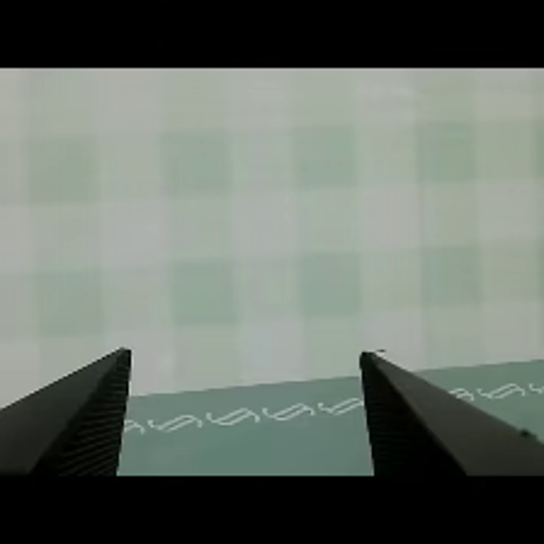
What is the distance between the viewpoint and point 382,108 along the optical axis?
0.36 metres

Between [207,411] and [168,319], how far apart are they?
0.06m

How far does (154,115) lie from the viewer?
34.4cm

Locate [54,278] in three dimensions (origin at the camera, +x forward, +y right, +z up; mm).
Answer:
(339, -115, 2)

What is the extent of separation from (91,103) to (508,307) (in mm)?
287

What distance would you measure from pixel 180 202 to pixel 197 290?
53 millimetres

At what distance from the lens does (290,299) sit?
357 millimetres

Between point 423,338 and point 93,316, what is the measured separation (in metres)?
0.20

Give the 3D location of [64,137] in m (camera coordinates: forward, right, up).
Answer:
(0.338, -0.109, 0.084)

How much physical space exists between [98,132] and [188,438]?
0.621ft

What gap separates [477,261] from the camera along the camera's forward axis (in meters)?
0.37

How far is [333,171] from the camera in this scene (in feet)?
1.17

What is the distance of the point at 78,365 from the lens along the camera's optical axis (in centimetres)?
34.3

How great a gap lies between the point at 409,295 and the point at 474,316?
1.81 inches

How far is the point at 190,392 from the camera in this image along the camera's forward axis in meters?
0.35

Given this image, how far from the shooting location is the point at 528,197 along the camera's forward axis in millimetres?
374

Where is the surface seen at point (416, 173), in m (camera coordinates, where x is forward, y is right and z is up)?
(0.364, 0.102, 0.067)

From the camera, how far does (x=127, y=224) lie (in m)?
0.34
